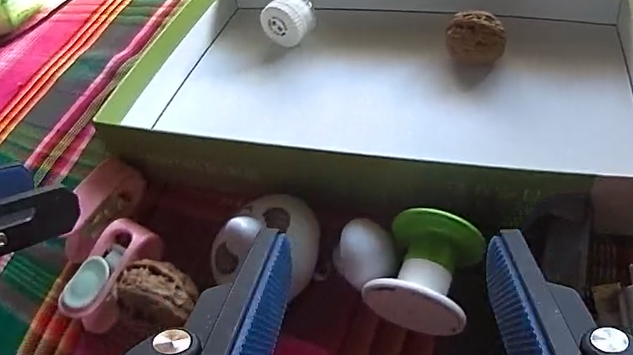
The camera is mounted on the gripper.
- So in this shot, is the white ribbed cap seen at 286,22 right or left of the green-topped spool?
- Left
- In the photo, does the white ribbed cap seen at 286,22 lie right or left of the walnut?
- Left
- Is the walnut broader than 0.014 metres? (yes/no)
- Yes
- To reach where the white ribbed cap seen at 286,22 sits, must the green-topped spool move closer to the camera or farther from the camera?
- Farther
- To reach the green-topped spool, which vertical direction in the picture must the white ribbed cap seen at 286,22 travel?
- Down
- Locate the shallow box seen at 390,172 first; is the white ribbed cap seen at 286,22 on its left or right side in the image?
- Left
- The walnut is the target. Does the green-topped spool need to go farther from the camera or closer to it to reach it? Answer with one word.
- Farther
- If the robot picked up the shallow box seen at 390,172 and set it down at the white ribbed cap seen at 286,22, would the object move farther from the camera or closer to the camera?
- Farther
